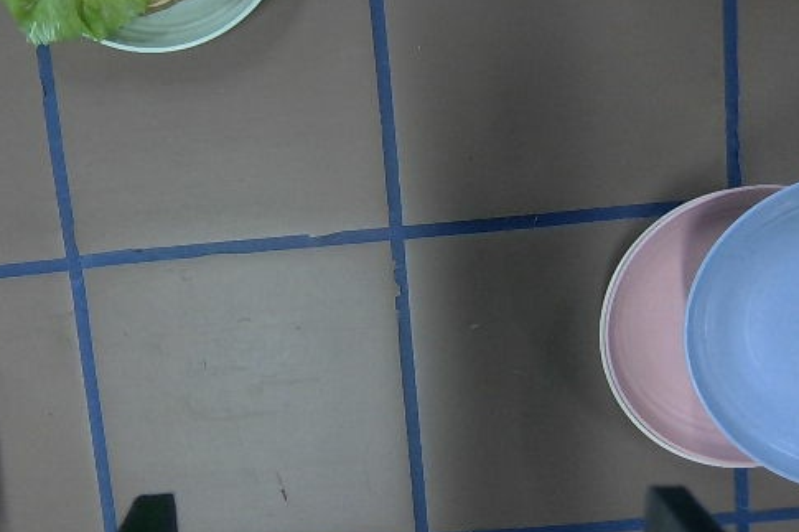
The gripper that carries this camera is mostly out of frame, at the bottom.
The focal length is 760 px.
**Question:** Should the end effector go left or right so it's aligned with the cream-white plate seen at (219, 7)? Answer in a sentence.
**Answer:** To line up with the cream-white plate seen at (219, 7), the gripper must shift left.

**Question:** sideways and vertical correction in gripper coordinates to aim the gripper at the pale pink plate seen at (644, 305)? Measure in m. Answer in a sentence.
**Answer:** Aligning the claw with the pale pink plate seen at (644, 305) in the tool frame takes 0.199 meters to the right and 0.038 meters down.

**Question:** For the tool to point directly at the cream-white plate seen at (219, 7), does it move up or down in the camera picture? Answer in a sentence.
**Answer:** Pointing the TCP at the cream-white plate seen at (219, 7) means moving it in the image up.

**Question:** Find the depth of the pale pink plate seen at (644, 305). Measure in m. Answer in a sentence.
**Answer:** The camera's distance to the pale pink plate seen at (644, 305) comes out to 0.549 meters.

